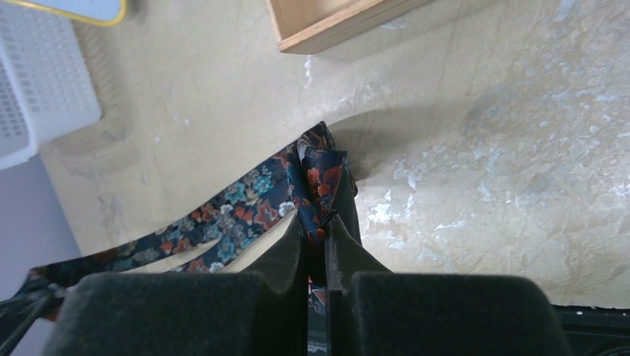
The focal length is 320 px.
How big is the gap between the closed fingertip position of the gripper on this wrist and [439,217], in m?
0.158

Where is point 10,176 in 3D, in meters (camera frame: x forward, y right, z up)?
(0.625, -0.608, 0.013)

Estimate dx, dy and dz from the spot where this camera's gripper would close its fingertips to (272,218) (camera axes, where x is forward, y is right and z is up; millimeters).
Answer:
(213, -53, -24)

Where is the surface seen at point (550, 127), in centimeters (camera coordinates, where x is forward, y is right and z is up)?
(21.5, 15.4, 3.8)

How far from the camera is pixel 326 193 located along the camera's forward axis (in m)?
0.128

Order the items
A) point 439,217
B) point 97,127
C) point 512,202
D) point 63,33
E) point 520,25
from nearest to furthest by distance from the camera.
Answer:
1. point 520,25
2. point 512,202
3. point 439,217
4. point 63,33
5. point 97,127

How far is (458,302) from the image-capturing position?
0.032 metres

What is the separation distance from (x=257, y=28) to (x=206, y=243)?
27.9 cm

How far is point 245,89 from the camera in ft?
1.104

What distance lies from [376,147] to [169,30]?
27.9 cm

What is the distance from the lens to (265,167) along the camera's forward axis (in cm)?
34.8

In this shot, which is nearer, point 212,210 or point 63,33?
point 212,210

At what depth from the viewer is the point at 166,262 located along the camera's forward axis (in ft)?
1.537

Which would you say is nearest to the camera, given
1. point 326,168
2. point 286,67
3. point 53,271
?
point 326,168

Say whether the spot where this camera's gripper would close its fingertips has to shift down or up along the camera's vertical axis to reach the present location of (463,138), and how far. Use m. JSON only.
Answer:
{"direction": "up", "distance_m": 0.049}

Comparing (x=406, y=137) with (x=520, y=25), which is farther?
(x=406, y=137)

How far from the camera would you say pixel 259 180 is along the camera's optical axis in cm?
35.7

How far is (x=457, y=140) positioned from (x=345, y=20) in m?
0.121

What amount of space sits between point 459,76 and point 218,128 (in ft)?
0.856

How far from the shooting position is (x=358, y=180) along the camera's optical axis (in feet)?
0.982

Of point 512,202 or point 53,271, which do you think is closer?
point 512,202

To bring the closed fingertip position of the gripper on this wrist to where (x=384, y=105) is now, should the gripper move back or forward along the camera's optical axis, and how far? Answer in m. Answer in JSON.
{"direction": "forward", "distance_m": 0.118}

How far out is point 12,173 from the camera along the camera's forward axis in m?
0.628

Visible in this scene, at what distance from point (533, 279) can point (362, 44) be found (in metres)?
0.229

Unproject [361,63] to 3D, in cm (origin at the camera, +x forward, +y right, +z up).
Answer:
(26.8, 3.3, 10.0)

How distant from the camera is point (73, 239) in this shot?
2.273ft

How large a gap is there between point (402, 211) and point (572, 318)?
0.146 m
